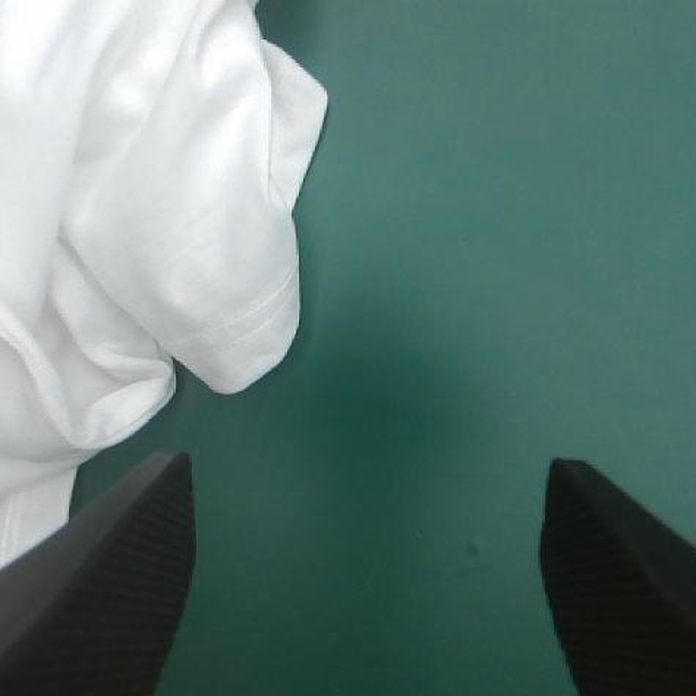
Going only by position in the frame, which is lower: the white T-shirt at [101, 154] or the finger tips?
the finger tips
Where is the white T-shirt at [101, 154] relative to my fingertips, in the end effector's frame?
left 86 millimetres, up 39 millimetres and forward 135 millimetres
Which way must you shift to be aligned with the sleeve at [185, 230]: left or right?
left
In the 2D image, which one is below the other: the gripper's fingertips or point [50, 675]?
point [50, 675]
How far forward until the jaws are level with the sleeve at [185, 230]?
about 127 millimetres
